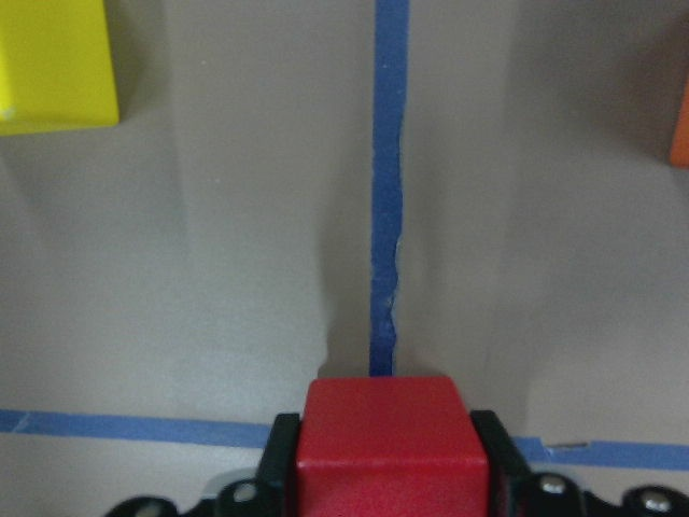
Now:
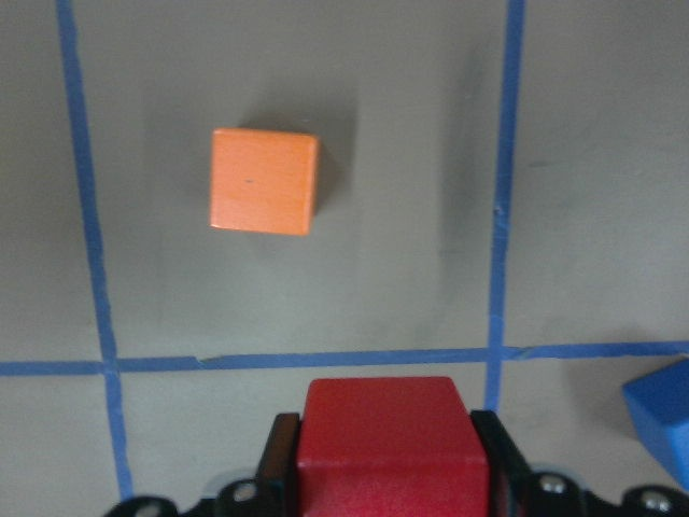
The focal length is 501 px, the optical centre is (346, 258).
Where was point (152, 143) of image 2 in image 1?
[533, 22]
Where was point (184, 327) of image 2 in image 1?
[527, 384]
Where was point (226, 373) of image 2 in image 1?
[589, 471]
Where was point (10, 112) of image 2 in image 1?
out of view
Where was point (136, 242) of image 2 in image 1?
[465, 219]
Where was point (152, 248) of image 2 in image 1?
[494, 231]
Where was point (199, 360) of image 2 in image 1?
[543, 444]
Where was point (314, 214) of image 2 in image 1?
out of view
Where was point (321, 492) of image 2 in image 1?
on the gripper
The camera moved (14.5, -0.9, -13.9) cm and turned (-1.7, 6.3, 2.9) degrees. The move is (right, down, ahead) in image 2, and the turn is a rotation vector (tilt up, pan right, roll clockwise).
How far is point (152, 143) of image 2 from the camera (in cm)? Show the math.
Match in image 1: (533, 22)
Lens distortion: small
With the camera's turn undone = (533, 22) rotated by (1.7, -6.3, -2.9) degrees = (463, 4)
Parallax in x = 463 − 152 = 311 px
Pixels from centre = 463 − 346 = 117 px
Depth = (focal length × move right − pixels from centre × move ahead) / parallax = (501 × 14.5 − 117 × (-13.9)) / 311 = (7264.5 − (-1626.3)) / 311 = 8890.8 / 311 = 28.6 cm
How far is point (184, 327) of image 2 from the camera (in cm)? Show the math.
Match in image 1: (527, 384)
Lens distortion: small
With the camera's turn undone = (527, 384) rotated by (1.7, -6.3, -2.9) degrees = (471, 357)
Parallax in x = 471 − 184 = 287 px
Pixels from centre = 471 − 346 = 125 px
Depth = (focal length × move right − pixels from centre × move ahead) / parallax = (501 × 14.5 − 125 × (-13.9)) / 287 = (7264.5 − (-1737.5)) / 287 = 9002 / 287 = 31.4 cm
